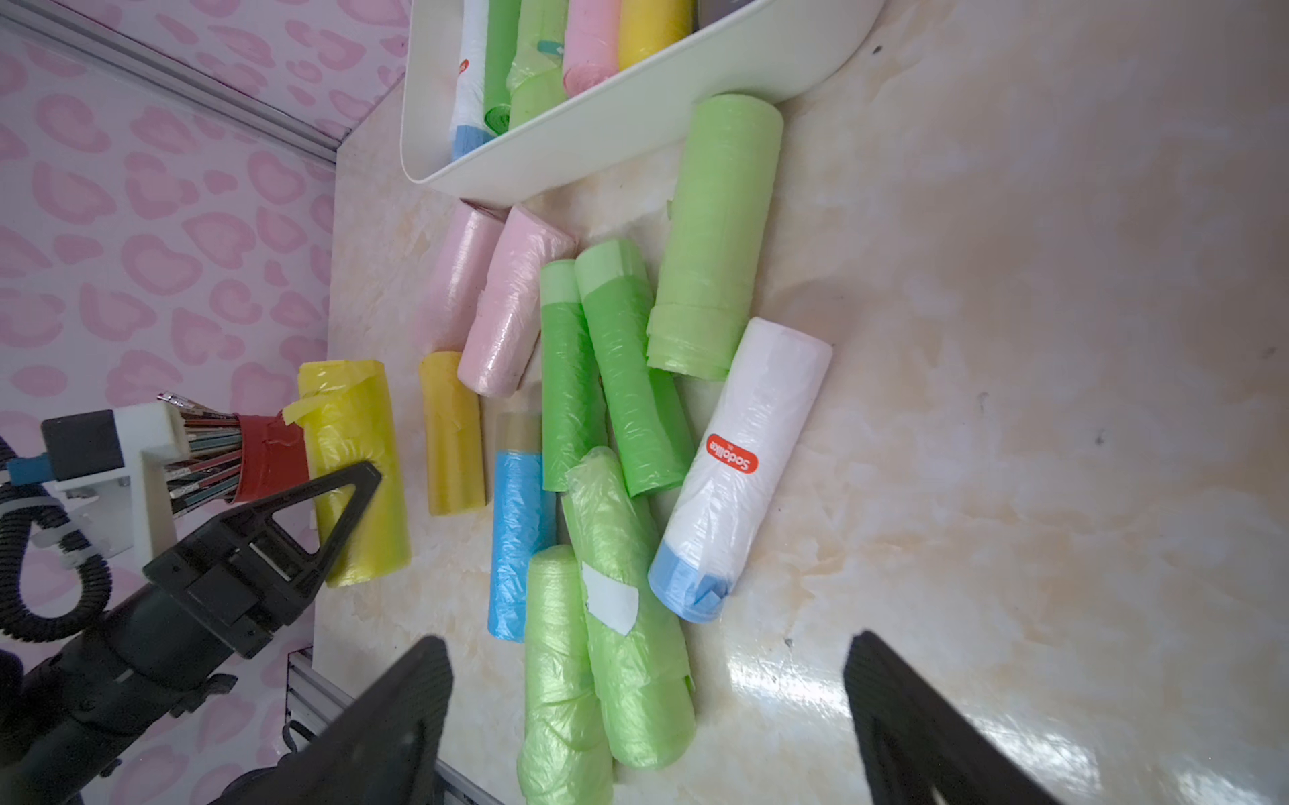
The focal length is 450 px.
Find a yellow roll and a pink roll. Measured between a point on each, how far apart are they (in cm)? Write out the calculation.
Yellow roll: pixel (454, 434), depth ≈ 37.3 cm
Pink roll: pixel (534, 244), depth ≈ 32.2 cm
Gap across the image ≈ 15.1 cm
Depth gap = 37.3 - 32.2 = 5.1 cm
Straight-line distance = √(gap across the image² + depth gap²) = √(15.1² + 5.1²) = 15.9 cm
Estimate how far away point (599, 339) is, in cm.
27.6
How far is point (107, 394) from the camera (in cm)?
54.4
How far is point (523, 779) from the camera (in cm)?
27.9
